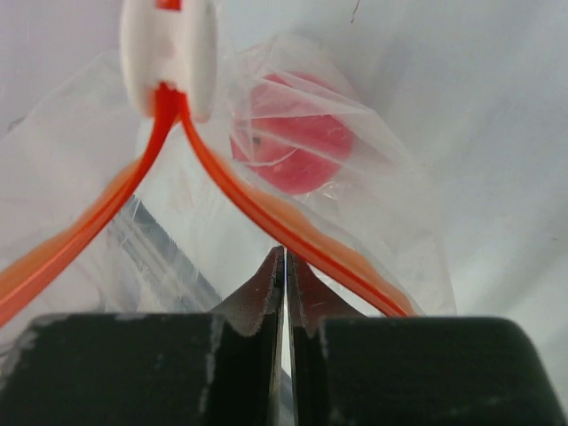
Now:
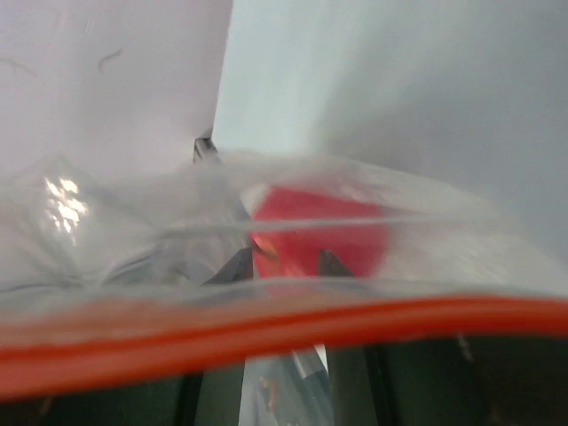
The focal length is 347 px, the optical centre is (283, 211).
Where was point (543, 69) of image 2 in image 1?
[394, 107]
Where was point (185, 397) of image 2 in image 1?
on the gripper
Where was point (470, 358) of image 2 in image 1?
on the gripper
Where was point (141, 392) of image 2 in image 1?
on the gripper
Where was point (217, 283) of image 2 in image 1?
on the gripper
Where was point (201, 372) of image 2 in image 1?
on the gripper
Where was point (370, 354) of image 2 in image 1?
on the gripper
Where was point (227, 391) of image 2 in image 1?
on the gripper
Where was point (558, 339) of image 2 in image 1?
on the gripper
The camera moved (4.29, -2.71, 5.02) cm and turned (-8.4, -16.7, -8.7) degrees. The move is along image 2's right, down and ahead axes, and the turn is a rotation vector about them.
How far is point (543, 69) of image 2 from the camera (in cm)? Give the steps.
In image 1: (394, 107)
Lens distortion: too large to triangulate
Depth by eye ~ 13.0 cm
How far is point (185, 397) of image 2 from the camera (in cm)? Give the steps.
In image 1: it moves with the camera, so can't triangulate
Depth by eye ~ 6.0 cm
